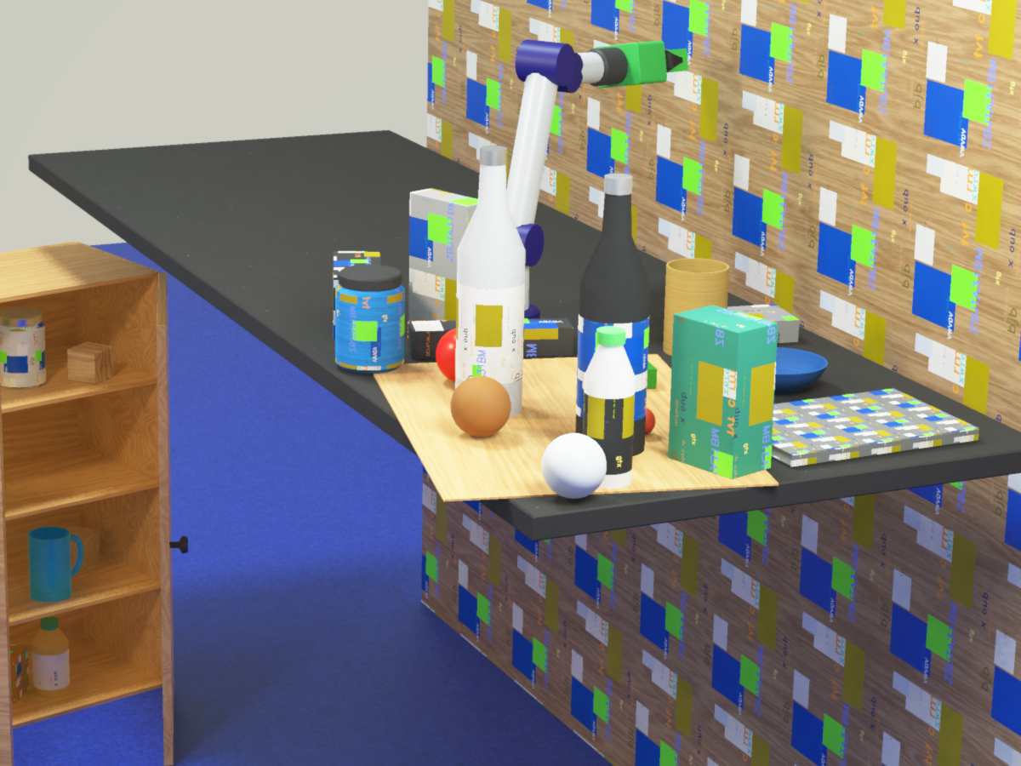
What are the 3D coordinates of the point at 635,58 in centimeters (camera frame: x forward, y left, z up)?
(355.1, -16.5, 43.1)

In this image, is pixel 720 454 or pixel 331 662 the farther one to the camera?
pixel 331 662

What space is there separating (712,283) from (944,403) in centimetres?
32.5

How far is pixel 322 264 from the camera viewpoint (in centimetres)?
368.6

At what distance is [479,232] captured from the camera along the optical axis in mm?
2960

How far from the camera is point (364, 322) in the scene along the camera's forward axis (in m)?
3.14

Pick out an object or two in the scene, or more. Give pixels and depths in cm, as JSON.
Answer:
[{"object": "box", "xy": [722, 391], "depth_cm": 280.2}, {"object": "book", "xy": [861, 427], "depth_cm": 295.7}]

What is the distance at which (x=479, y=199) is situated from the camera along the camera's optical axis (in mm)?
2967

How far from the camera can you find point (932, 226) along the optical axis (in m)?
3.26

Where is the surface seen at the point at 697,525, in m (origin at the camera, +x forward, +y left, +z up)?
(3.896, -0.272, -0.207)

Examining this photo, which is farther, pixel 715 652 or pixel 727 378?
pixel 715 652

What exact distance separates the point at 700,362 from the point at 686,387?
38 millimetres

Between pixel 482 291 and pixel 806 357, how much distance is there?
1.461 ft

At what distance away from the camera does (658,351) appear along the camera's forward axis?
3.30 metres

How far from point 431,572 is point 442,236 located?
1621 mm

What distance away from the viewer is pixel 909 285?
3322 mm

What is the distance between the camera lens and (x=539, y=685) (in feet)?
14.64

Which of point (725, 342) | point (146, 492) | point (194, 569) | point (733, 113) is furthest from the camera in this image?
point (194, 569)
